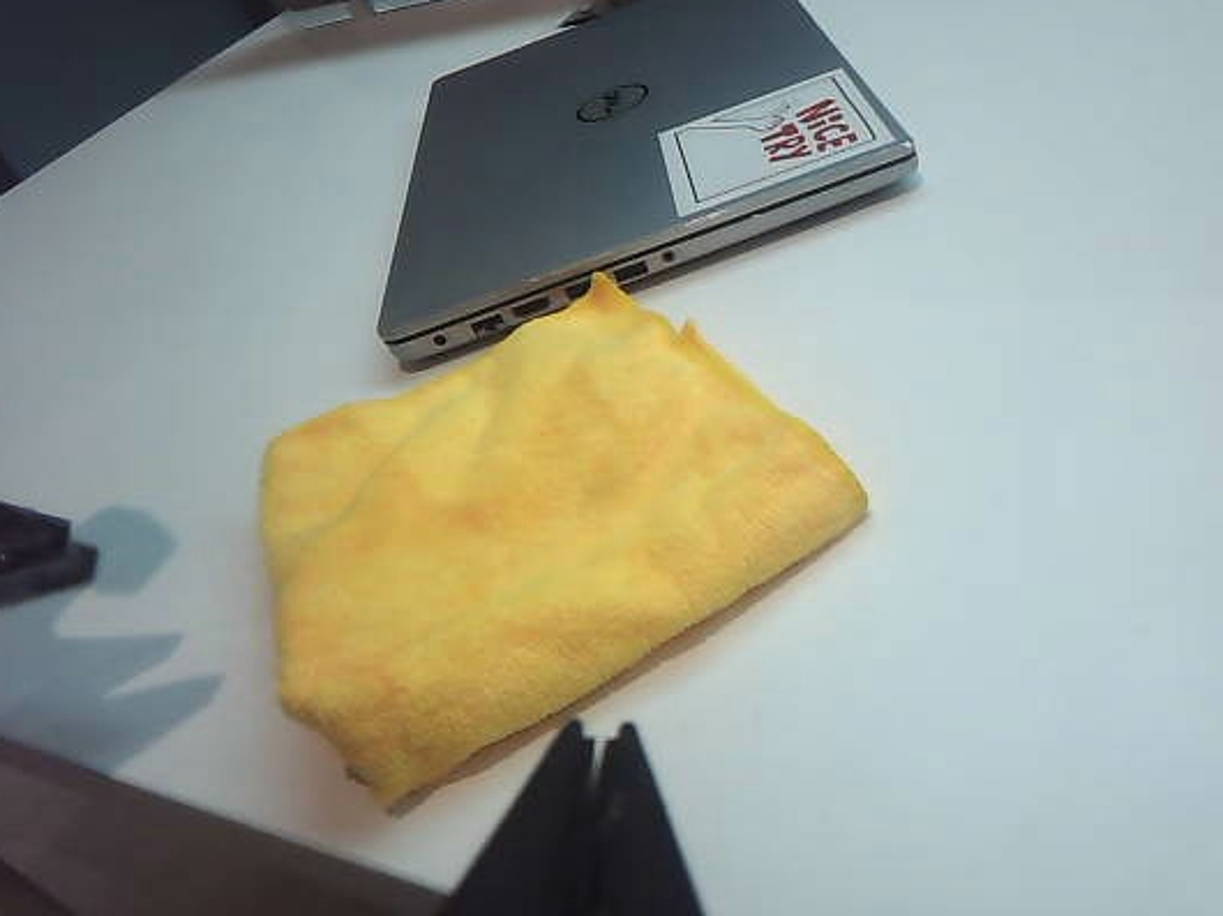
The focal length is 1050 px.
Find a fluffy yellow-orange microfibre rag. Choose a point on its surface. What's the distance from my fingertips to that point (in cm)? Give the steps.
Where the fingertips would meet: pixel (602, 767), depth ≈ 9.6 cm
Fluffy yellow-orange microfibre rag: pixel (536, 538), depth ≈ 29.9 cm
Ahead = object depth - fingertip depth = 29.9 - 9.6 = 20.3 cm
Right of the fingertips ≈ -3.8 cm
Down from the fingertips ≈ 1.4 cm
Straight-line distance = sqrt(ahead^2 + right^2 + down^2) = sqrt(20.3^2 + (-3.8)^2 + 1.4^2) = 20.7 cm
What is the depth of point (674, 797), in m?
0.24
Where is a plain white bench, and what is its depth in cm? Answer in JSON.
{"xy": [1150, 411], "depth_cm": 28.5}
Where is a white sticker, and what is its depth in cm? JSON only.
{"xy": [785, 137], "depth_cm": 45.2}
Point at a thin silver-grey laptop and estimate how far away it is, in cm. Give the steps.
Position in the image: (610, 158)
Opposite edges: (398, 227), (841, 55)
Apparent size = sqrt((841 - 398)^2 + (227 - 55)^2) = 475 px
Real size ≈ 22.9 cm
Depth = focal length * real size / apparent size = 1050 * 22.9 / 475 = 50.6 cm
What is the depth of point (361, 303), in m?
0.50
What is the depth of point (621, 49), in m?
0.62
